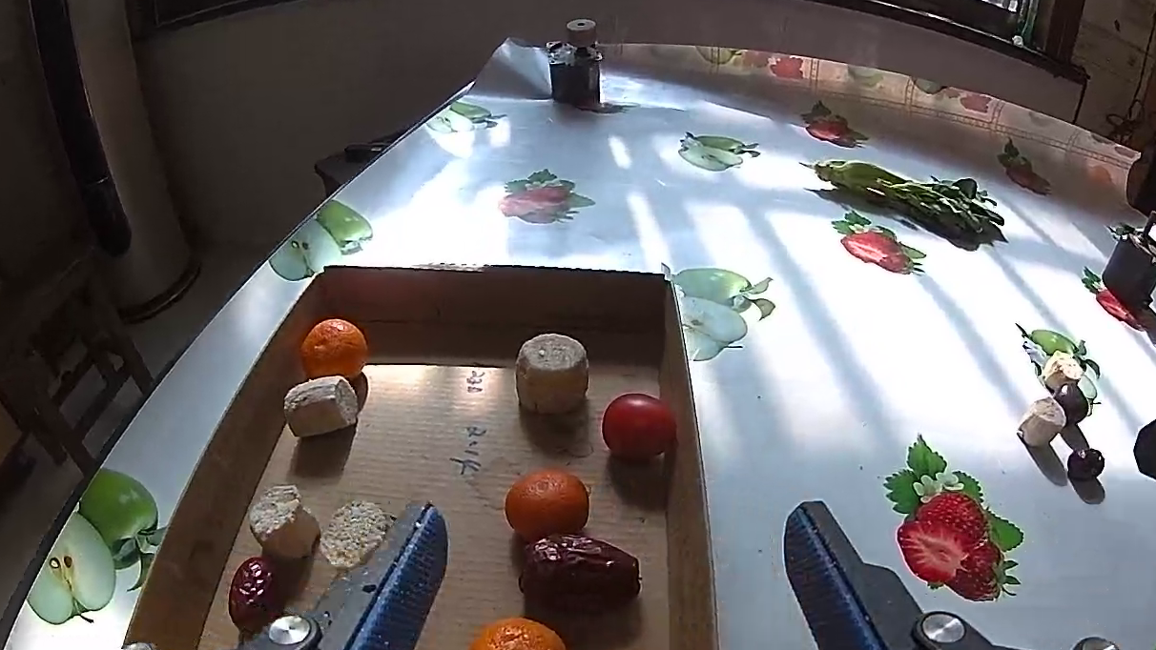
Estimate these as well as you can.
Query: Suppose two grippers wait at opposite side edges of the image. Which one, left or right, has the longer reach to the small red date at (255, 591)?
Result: Right
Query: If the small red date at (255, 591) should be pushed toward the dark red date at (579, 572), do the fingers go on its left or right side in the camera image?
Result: Left
